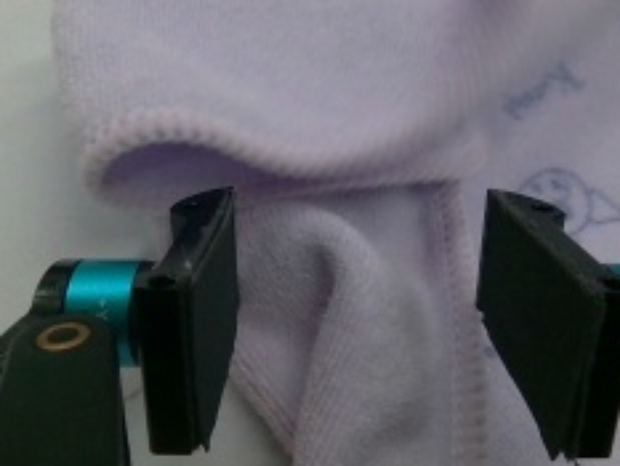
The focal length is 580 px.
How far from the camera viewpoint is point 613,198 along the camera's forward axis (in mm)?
128

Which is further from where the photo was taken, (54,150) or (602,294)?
(54,150)

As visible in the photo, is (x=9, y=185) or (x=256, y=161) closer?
(x=256, y=161)

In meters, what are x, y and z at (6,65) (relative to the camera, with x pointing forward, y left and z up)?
(0.143, 0.077, 0.042)

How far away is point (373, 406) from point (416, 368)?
0.010 metres

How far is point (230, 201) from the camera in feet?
0.296

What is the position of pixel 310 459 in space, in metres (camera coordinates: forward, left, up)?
(0.087, 0.000, -0.033)

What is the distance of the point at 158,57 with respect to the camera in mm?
105

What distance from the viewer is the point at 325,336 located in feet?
0.309

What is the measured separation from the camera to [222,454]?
0.360 feet

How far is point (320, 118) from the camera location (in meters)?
0.108

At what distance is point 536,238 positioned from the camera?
8.3cm

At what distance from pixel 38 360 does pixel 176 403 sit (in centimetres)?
1.7

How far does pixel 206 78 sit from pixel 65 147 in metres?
0.049

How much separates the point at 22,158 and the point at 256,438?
8.3 cm

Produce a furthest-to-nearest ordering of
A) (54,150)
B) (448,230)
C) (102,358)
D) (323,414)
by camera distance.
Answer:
(54,150), (448,230), (323,414), (102,358)

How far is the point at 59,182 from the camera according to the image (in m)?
0.130

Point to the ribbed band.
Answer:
(299, 89)
